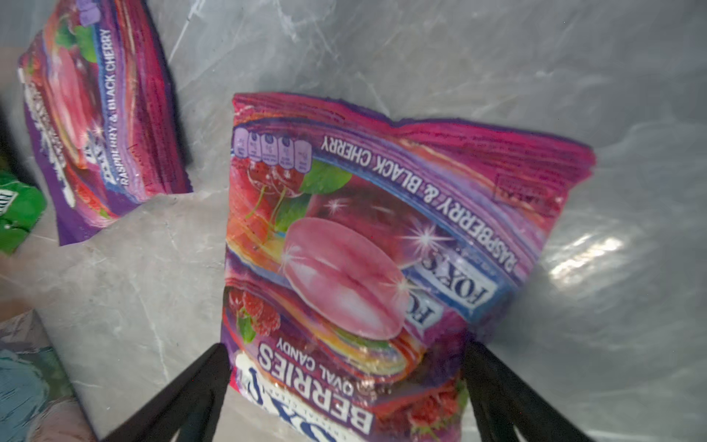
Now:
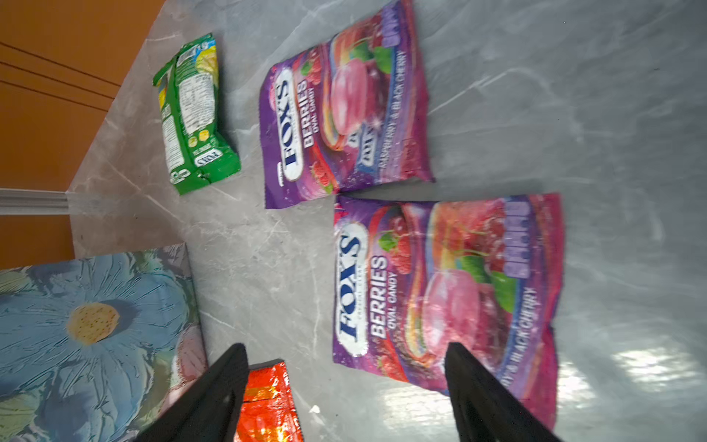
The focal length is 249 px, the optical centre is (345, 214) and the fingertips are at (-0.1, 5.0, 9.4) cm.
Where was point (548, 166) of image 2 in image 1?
[279, 78]
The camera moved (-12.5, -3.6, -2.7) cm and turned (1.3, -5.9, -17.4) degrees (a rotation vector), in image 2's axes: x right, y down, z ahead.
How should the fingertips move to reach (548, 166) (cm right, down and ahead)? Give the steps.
Same point in image 1: (279, 78)
Lens distortion: small
Corrected for the turn = (279, 78) rotated by (-1.3, 5.9, 17.4) degrees = (347, 78)
Disparity in x = 347 - 548 = -201 px
Pixels from centre = 347 - 345 = 2 px
Depth = (focal length · move right - pixels from centre · move ahead) / disparity = (249 · (-12.5) - 2 · (-2.7)) / (-201) = (-3112.5 - (-5.4)) / (-201) = -3107.1 / (-201) = 15.5 cm
Right of the camera ≈ 12.7 cm
Down from the camera ≈ -2.8 cm
Offset = (right, down, depth) - fingertips = (12.7, -2.8, 15.5) - (-0.1, 5.0, 9.4) = (12.8, -7.8, 6.1) cm
Between the fingers? no
